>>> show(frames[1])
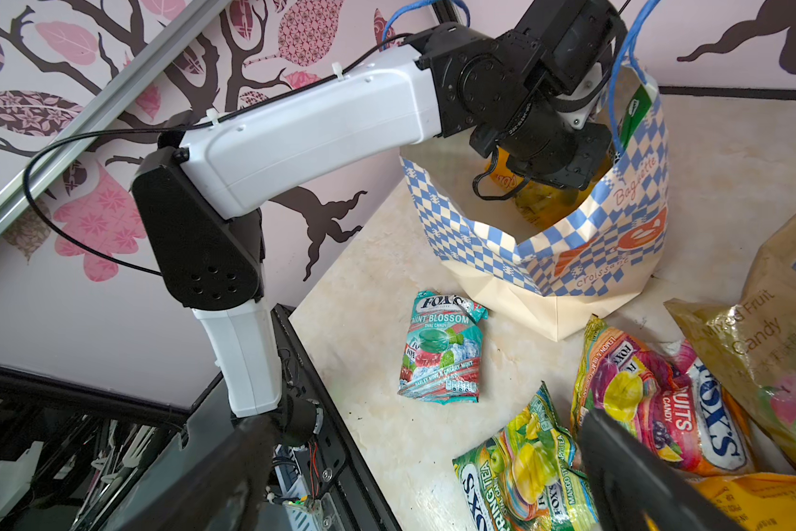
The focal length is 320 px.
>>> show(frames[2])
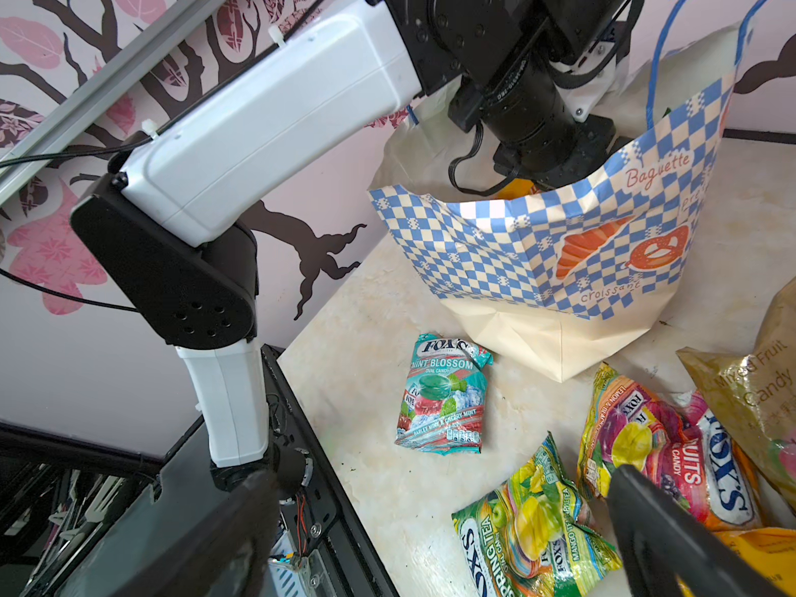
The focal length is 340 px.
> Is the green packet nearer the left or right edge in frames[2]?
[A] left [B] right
[B]
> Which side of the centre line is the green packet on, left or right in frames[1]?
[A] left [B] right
[B]
